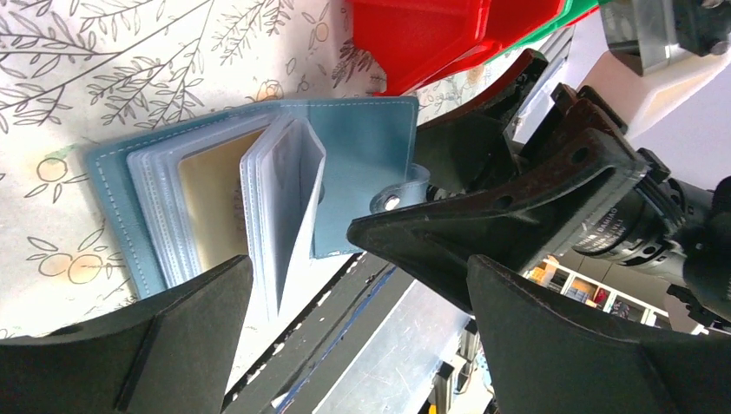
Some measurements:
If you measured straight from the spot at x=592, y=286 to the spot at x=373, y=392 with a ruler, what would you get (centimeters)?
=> 416.8 centimeters.
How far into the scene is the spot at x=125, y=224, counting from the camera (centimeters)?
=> 14.3 centimeters.
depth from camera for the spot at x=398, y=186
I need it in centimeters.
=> 21.1 centimeters.
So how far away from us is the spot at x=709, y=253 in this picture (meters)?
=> 0.170 meters.
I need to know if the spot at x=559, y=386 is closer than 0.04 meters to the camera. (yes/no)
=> No.
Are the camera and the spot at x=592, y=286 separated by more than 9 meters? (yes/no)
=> No.
